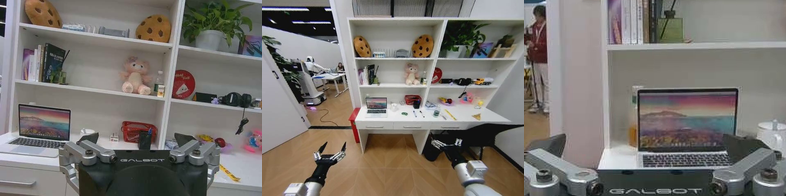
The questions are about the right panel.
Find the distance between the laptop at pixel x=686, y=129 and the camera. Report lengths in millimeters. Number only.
1038
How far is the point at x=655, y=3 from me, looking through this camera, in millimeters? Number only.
1099
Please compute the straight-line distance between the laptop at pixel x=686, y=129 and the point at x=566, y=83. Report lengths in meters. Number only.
0.548
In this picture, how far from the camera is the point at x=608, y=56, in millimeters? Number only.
1071
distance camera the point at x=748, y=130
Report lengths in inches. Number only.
54.3
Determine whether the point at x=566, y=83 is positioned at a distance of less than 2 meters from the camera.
yes
